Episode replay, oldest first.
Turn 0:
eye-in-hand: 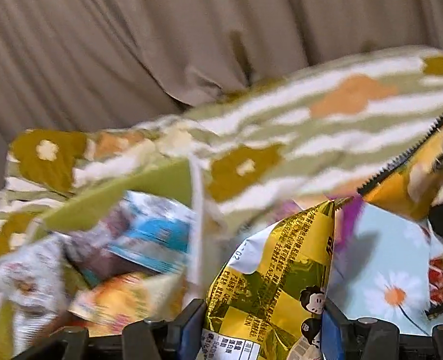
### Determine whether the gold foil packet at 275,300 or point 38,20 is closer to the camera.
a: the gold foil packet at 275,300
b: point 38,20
a

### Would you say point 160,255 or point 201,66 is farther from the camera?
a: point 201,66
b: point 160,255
a

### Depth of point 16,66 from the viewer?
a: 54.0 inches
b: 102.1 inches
a

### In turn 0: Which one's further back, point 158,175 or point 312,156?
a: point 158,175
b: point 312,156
b

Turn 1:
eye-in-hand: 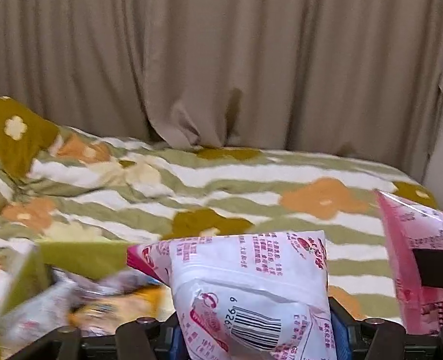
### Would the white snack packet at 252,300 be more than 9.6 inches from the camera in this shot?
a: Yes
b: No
b

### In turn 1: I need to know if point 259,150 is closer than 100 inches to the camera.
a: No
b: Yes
b

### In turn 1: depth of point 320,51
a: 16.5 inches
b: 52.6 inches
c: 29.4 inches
b

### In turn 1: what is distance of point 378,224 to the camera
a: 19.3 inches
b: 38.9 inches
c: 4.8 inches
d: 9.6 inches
b

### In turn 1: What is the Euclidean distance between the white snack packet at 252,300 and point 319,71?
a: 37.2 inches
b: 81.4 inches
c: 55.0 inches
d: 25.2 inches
c

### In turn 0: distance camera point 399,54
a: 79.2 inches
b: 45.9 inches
b

